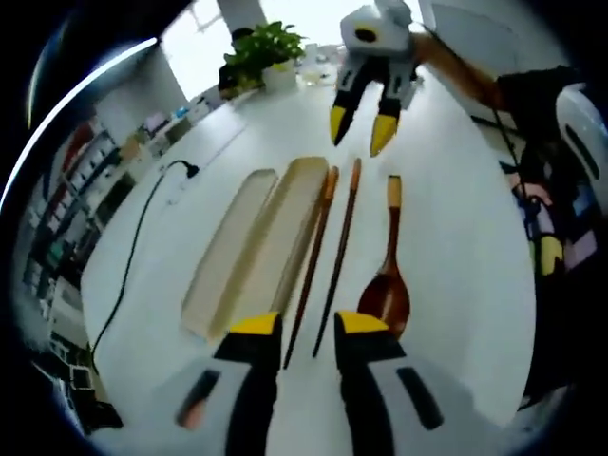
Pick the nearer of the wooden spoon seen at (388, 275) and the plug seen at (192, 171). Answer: The wooden spoon
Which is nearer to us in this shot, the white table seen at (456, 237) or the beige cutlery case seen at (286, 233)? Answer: The white table
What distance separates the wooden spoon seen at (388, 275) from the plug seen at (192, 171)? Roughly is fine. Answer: 443 mm
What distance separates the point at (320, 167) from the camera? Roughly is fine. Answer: 254 mm
